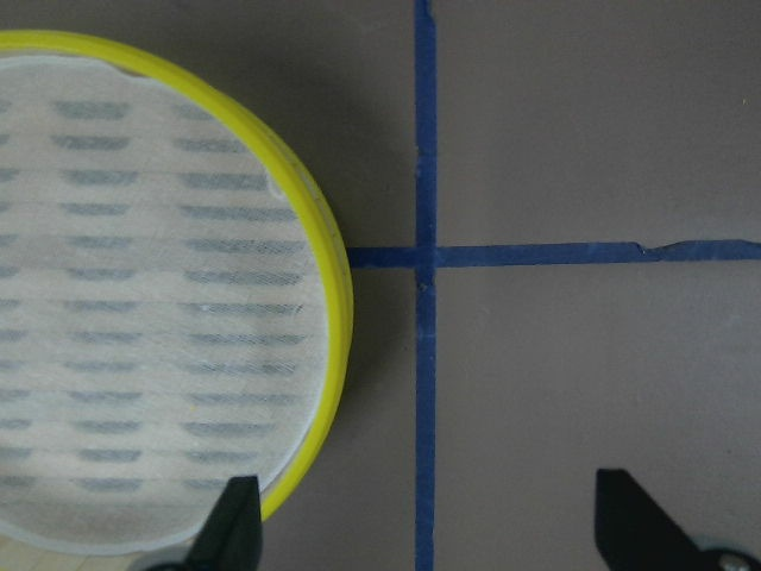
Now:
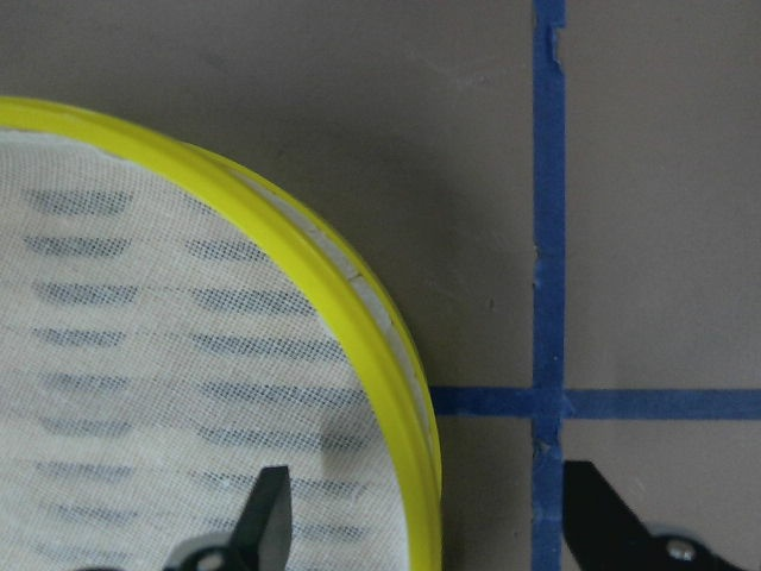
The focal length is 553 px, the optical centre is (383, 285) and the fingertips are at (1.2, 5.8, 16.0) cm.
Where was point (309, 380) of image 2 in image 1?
[262, 235]
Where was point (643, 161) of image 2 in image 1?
[490, 86]
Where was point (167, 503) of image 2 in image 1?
[162, 325]
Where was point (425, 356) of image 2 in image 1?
[341, 225]
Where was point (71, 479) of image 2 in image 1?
[91, 312]
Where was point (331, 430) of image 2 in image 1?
[277, 269]
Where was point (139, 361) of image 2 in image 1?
[140, 224]
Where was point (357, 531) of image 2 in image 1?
[296, 337]
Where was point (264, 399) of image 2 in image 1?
[230, 249]
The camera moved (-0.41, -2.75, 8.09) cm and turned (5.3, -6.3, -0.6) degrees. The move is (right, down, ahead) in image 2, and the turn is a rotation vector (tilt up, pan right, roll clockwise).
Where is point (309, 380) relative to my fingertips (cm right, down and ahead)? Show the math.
Same point in image 1: (262, 235)
Lens distortion: small
Without the rotation = (262, 235) rotated by (-5.3, 6.3, 0.6) degrees = (325, 286)
Parallax in y = 286 − 380 = -94 px
Pixels from centre = 286 − 285 = 1 px
Depth = (focal length × move down − pixels from centre × move ahead) / parallax = (553 × (-2.75) − 1 × 8.09) / (-94) = (-1520.75 − 8.09) / (-94) = -1528.84 / (-94) = 16.3 cm
Right of the camera = (x − centre x) × depth / focal length = (309 − 383) × 16.3 / 553 = -2.2 cm
Down from the camera = (y − centre y) × depth / focal length = (380 − 285) × 16.3 / 553 = 2.8 cm
Offset = (right, down, depth) − fingertips = (-2.2, 2.8, 16.3) − (1.2, 5.8, 16.0) = (-3.4, -3.0, 0.3) cm
Between the fingers? no
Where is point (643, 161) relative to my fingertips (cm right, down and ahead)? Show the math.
Same point in image 1: (490, 86)
Lens distortion: small
Without the rotation = (490, 86) rotated by (-5.3, 6.3, 0.6) degrees = (553, 139)
Parallax in x = 553 − 643 = -90 px
Pixels from centre = 553 − 383 = 170 px
Depth = (focal length × move right − pixels from centre × move ahead) / parallax = (553 × (-0.41) − 170 × 8.09) / (-90) = (-226.73 − 1375.3) / (-90) = -1602.03 / (-90) = 17.8 cm
Right of the camera = (x − centre x) × depth / focal length = (643 − 383) × 17.8 / 553 = 8.4 cm
Down from the camera = (y − centre y) × depth / focal length = (161 − 285) × 17.8 / 553 = -4.0 cm
Offset = (right, down, depth) − fingertips = (8.4, -4.0, 17.8) − (1.2, 5.8, 16.0) = (7.2, -9.8, 1.8) cm
Between the fingers? no
